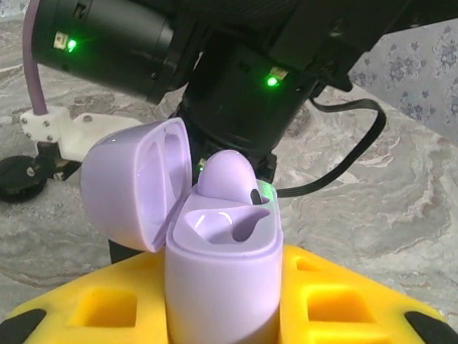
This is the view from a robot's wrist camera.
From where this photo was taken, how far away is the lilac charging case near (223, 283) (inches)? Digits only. 2.4
